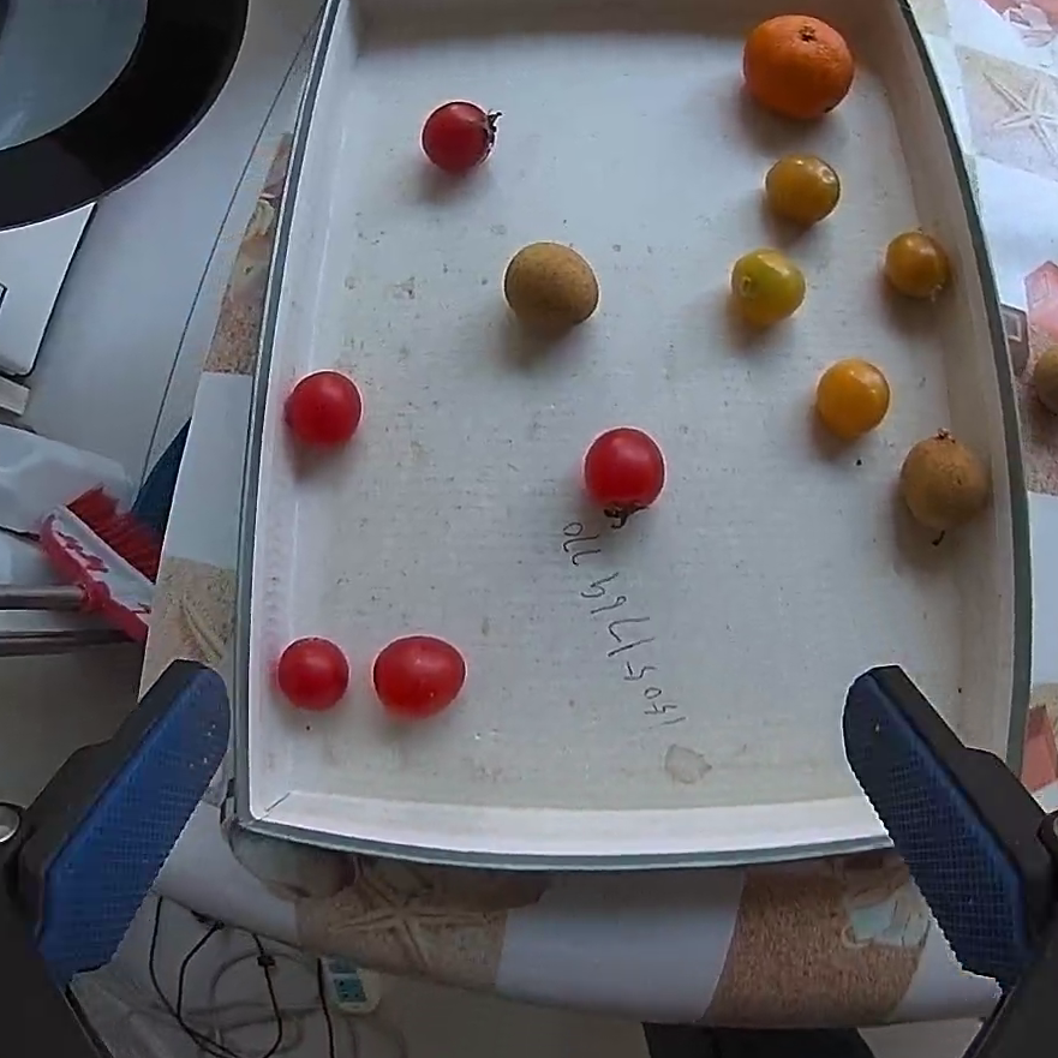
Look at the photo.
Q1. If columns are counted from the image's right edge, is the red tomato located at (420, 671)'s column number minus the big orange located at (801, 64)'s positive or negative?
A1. positive

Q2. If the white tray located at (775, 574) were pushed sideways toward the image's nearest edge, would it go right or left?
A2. right

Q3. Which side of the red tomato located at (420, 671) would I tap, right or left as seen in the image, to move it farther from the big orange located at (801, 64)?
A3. right

